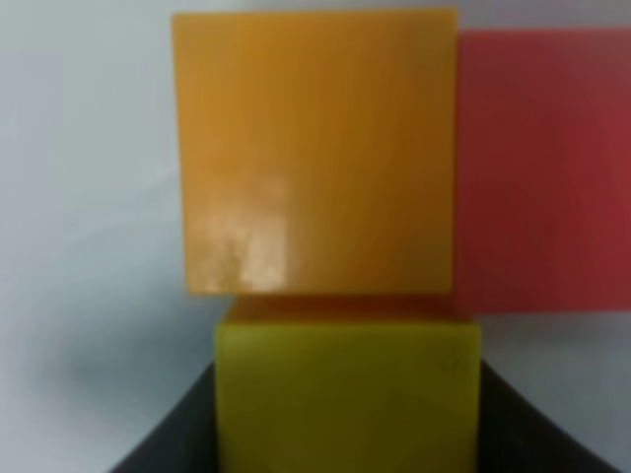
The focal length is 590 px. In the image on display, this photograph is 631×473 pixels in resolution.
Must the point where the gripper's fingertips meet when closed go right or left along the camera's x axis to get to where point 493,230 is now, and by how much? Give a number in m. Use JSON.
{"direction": "right", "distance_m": 0.024}

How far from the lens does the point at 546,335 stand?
12.2cm

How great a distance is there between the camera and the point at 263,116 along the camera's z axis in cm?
8.8

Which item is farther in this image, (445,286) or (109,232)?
(109,232)

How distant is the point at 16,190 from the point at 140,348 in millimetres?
42

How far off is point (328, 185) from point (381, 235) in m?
0.01

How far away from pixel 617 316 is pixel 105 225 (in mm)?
107

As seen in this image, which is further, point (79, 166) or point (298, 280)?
point (79, 166)

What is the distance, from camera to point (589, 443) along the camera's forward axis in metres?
0.10

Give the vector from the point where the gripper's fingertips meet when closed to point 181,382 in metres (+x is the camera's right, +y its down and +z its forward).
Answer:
(-0.033, 0.000, 0.009)

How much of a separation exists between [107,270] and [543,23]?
0.10 m

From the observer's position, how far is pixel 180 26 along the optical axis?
0.09 metres

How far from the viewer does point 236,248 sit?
0.09m

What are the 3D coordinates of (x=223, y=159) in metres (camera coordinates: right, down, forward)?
(-0.014, -0.012, 0.090)

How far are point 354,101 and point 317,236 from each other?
21 millimetres

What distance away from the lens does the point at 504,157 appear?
0.09 meters

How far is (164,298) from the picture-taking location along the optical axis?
0.13 metres

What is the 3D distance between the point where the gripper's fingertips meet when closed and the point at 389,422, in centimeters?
2.7

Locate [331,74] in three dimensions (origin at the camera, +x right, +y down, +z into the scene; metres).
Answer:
(0.003, -0.024, 0.087)

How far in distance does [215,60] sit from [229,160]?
1.5 cm

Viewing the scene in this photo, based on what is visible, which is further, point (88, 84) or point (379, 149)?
point (88, 84)

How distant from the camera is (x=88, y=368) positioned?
13.0 centimetres

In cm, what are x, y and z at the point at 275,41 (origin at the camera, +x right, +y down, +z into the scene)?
(-0.5, -2.9, 8.7)

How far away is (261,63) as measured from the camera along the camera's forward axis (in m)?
0.09
